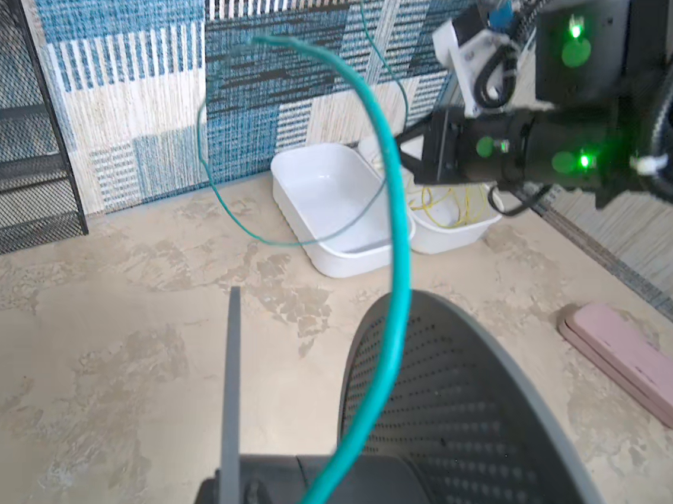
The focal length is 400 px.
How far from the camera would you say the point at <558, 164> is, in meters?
I'd estimate 0.358 m.
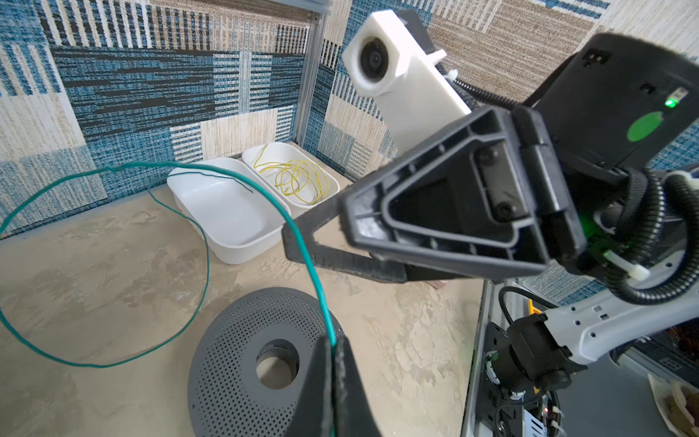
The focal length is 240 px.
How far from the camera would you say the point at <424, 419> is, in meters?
I'd estimate 0.376 m.
